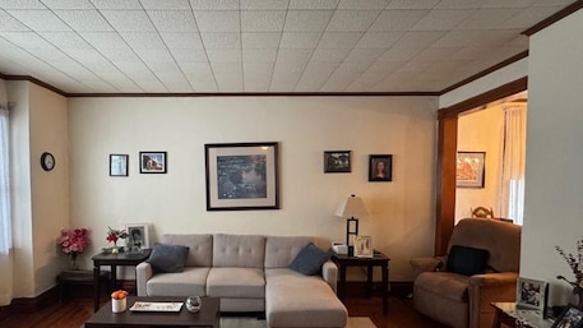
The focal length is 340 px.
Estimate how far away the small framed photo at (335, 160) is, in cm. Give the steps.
Opposite edges: (323, 162), (351, 162)
Physical size ~ 36.6 cm
Size in the image = 351 - 323 = 28 px
Depth = focal length * physical size / size in the image = 340 * 36.6 / 28 = 444.4 cm
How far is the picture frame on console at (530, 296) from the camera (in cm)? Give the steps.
Opposite edges: (519, 277), (544, 315)
Physical size ~ 32.8 cm
Size in the image = sqrt((544 - 519)**2 + (315 - 277)**2) = 45 px
Depth = focal length * physical size / size in the image = 340 * 32.8 / 45 = 247.8 cm
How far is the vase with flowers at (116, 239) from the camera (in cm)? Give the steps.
Opposite edges: (116, 228), (116, 253)
Physical size ~ 32.0 cm
Size in the image = 253 - 228 = 25 px
Depth = focal length * physical size / size in the image = 340 * 32.0 / 25 = 435.2 cm
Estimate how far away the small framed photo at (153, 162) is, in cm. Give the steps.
Opposite edges: (139, 162), (167, 162)
Physical size ~ 37.6 cm
Size in the image = 167 - 139 = 28 px
Depth = focal length * physical size / size in the image = 340 * 37.6 / 28 = 456.6 cm
